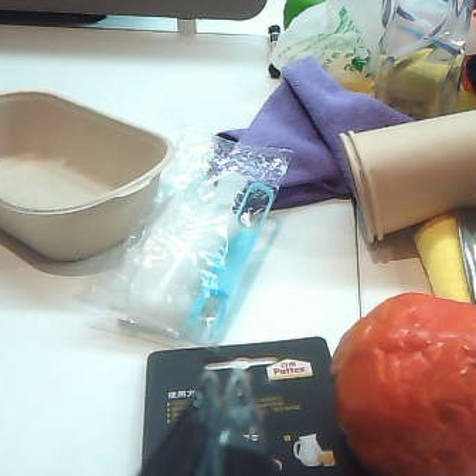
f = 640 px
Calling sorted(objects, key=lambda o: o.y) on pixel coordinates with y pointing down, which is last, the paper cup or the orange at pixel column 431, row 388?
the orange
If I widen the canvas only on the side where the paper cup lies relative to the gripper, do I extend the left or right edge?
right
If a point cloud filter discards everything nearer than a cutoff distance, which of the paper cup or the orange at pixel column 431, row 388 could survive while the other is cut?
the paper cup
